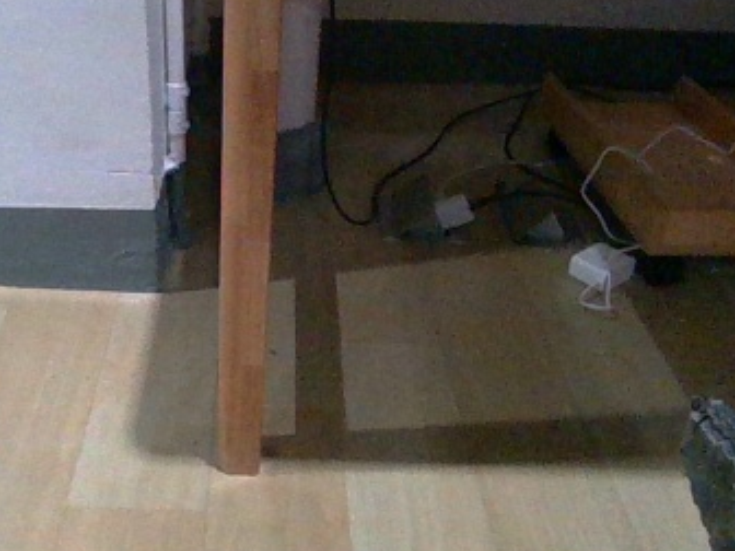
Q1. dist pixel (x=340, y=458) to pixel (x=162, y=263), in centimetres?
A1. About 31.3 cm, straight-line.

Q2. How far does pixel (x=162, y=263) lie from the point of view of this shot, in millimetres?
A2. Roughly 977 mm.

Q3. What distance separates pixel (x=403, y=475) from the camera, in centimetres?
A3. Close to 82.2 cm.

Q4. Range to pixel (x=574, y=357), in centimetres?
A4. 100.8 cm.

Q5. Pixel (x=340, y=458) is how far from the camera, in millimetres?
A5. 831 mm.

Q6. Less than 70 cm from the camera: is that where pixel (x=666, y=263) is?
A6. no

